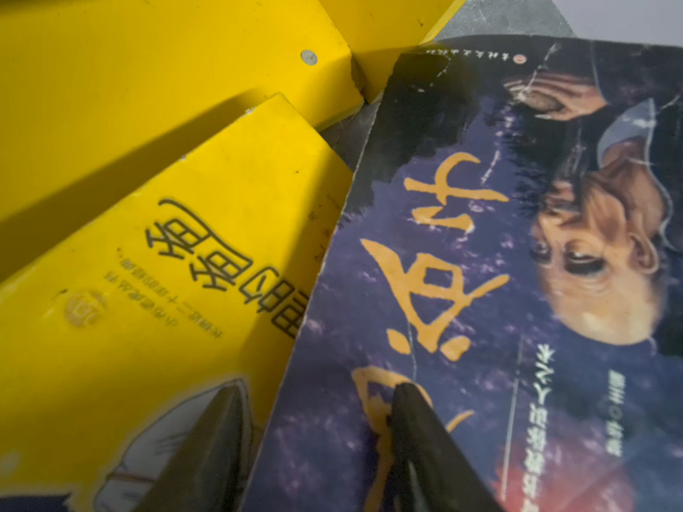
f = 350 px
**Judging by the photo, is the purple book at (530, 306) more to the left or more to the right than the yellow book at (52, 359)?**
right

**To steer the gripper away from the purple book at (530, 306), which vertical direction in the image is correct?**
down

